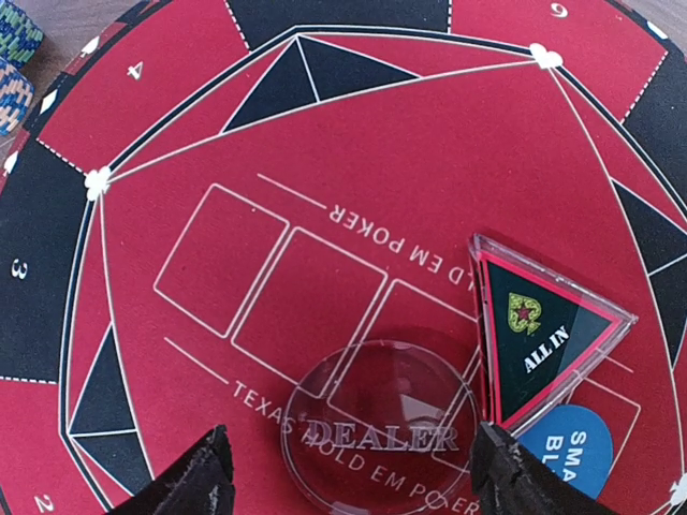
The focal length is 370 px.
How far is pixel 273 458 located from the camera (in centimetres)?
10.6

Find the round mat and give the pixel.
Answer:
(162, 107)

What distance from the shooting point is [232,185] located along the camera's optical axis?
127 mm

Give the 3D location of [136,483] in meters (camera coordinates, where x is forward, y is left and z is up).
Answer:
(0.105, 0.082, -0.089)

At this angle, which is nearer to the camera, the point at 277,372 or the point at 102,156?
the point at 277,372

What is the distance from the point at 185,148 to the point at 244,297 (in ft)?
0.217

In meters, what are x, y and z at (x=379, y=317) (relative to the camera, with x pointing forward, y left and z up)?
(0.114, -0.010, -0.020)

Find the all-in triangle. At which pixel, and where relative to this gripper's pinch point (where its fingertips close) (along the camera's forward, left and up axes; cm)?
(547, 334), offset (1.2, -6.3, 2.9)

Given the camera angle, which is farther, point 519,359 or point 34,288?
point 34,288

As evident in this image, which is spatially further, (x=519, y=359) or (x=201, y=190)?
(x=201, y=190)

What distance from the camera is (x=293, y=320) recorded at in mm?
115

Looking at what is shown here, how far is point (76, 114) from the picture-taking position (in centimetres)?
14.4

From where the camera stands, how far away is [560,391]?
0.099 metres

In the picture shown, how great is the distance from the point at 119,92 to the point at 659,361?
10.52 inches

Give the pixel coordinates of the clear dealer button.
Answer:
[381, 430]

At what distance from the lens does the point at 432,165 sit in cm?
12.3

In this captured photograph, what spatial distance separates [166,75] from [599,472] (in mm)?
244

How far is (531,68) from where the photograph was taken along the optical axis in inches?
5.14

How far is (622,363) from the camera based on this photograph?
0.103 meters

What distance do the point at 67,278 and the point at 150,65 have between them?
108 millimetres
